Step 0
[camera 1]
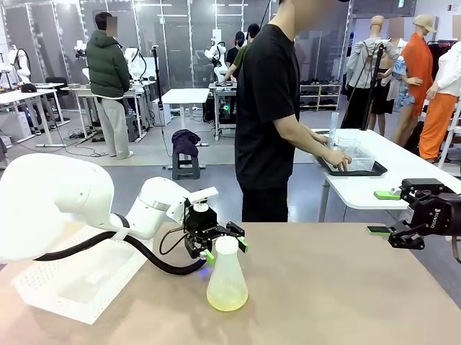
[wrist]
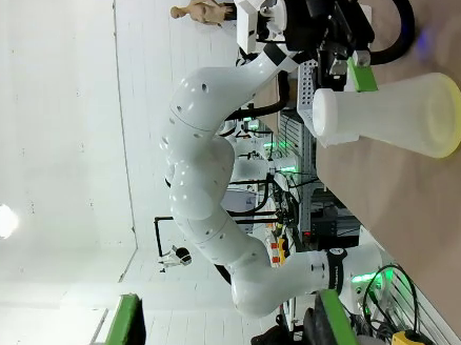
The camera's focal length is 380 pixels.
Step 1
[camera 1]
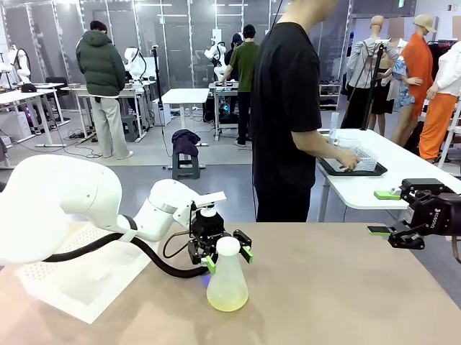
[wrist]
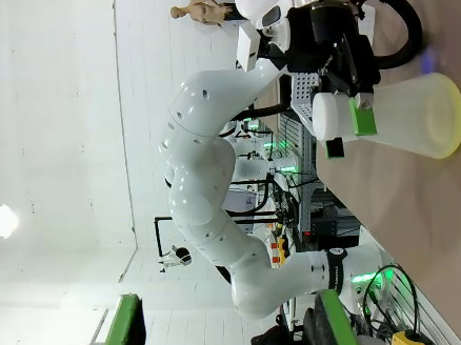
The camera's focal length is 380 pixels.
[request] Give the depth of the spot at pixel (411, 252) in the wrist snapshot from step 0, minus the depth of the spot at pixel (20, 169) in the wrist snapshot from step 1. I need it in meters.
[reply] -4.00
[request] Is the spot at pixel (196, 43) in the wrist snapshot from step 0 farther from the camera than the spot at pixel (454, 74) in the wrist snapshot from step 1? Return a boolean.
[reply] True
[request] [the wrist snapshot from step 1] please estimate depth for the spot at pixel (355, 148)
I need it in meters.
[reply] 0.76
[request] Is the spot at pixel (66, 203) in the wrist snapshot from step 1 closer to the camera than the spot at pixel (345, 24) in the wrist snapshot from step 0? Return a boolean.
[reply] False
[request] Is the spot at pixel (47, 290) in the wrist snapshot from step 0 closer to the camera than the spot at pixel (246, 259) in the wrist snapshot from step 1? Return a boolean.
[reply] False
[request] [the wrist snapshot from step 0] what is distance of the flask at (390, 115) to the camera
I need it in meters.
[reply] 0.34
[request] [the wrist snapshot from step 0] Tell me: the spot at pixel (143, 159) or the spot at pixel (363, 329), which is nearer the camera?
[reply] spot at pixel (363, 329)
